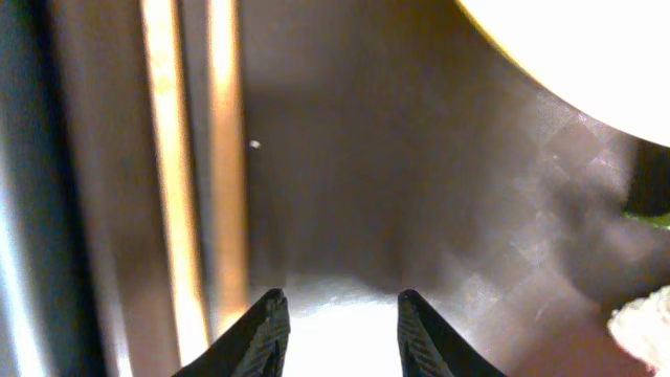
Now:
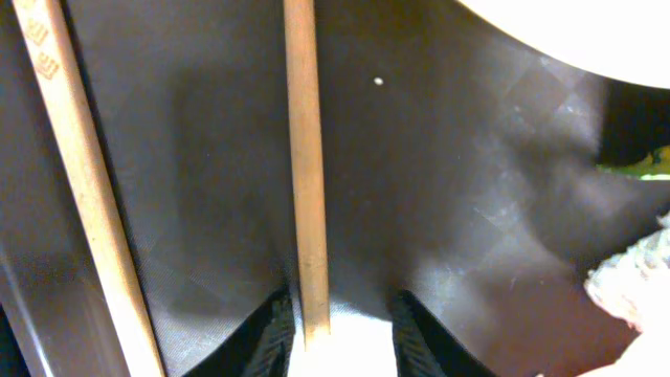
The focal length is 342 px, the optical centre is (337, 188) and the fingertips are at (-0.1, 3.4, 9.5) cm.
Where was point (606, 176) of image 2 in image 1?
[633, 224]
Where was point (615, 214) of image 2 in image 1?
[639, 260]
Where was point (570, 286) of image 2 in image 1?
[593, 323]
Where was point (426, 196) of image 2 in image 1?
[467, 226]
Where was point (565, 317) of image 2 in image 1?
[587, 352]
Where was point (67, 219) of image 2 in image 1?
[153, 208]
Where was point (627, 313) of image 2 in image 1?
[647, 355]
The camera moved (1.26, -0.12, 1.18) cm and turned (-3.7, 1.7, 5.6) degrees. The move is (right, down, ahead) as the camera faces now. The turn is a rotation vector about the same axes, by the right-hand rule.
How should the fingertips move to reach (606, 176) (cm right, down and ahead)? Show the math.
Same point in image 1: (633, 224)
Lens distortion: small, but there's too little parallax to triangulate reliably
Depth by eye ≈ 9.1 cm
Right of the camera = (x - centre x) × depth / focal length = (606 - 337) × 9.1 / 342 = 7.2 cm
Down from the camera = (y - centre y) × depth / focal length = (176 - 188) × 9.1 / 342 = -0.3 cm
Offset = (right, down, depth) - fingertips = (7.2, -0.3, 9.1) - (-0.1, 3.4, 9.5) = (7.3, -3.7, -0.4) cm
Would the fingertips close on that exact spot? no
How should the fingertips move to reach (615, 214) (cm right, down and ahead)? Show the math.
Same point in image 1: (639, 260)
Lens distortion: small
With the camera's turn undone = (639, 260) rotated by (3.7, -1.7, -5.6) degrees = (623, 208)
Disparity in x = 623 - 615 = 8 px, too small to triangulate
Depth by eye ≈ 9.4 cm
Right of the camera = (x - centre x) × depth / focal length = (615 - 337) × 9.4 / 342 = 7.6 cm
Down from the camera = (y - centre y) × depth / focal length = (214 - 188) × 9.4 / 342 = 0.7 cm
Offset = (right, down, depth) - fingertips = (7.6, 0.7, 9.4) - (-0.1, 3.4, 9.5) = (7.7, -2.7, -0.1) cm
Would the fingertips close on that exact spot? no
